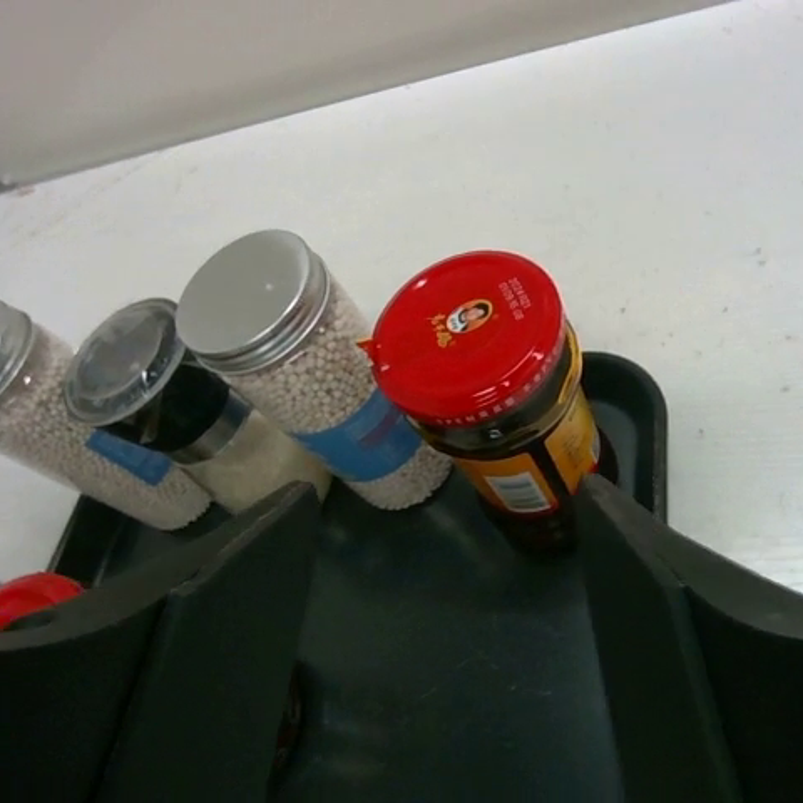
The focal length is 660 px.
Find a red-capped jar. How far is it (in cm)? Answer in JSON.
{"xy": [474, 350], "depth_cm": 20.5}
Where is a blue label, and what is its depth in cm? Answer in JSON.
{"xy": [151, 467], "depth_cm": 34.5}
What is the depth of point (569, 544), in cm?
30.1
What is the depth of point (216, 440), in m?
0.295
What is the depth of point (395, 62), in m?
0.569
